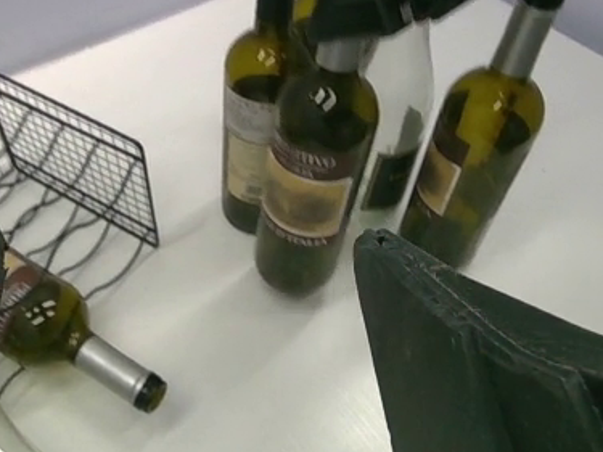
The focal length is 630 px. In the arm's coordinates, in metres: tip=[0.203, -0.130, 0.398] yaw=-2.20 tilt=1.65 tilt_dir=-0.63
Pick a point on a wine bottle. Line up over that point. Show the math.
Wine bottle: at (327, 116)
Spot straight below the gripper: below the picture
Error right in the picture ≈ 0.082 m
Error up in the picture ≈ 0.217 m
Picture right, in the arm's axes = (cos(yaw), sin(yaw)) = (cos(-2.20), sin(-2.20)) = (-0.589, -0.808)
Picture up, in the arm's axes = (-sin(yaw), cos(yaw)) = (0.808, -0.589)
Move = error right * picture right + error up * picture up = 0.082 * (-0.589, -0.808) + 0.217 * (0.808, -0.589) = (0.127, -0.194) m
Target = tip + move = (0.203, -0.130) + (0.127, -0.194) = (0.330, -0.324) m
Length of the move = sqrt(0.127^2 + (-0.194)^2) = 0.232 m
Lined up already (within 0.02 m)? 0.232 >= 0.02, so no
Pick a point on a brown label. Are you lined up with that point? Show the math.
Brown label: at (306, 201)
Spot straight below the gripper: below the picture
Error right in the picture ≈ 0.075 m
Error up in the picture ≈ 0.207 m
Picture right, in the arm's axes = (cos(yaw), sin(yaw)) = (cos(-2.20), sin(-2.20)) = (-0.589, -0.808)
Picture up, in the arm's axes = (-sin(yaw), cos(yaw)) = (0.808, -0.589)
Move = error right * picture right + error up * picture up = 0.075 * (-0.589, -0.808) + 0.207 * (0.808, -0.589) = (0.123, -0.183) m
Target = tip + move = (0.203, -0.130) + (0.123, -0.183) = (0.326, -0.313) m
Length of the move = sqrt(0.123^2 + (-0.183)^2) = 0.220 m
Lined up (within 0.02 m)? 0.220 >= 0.02, so no
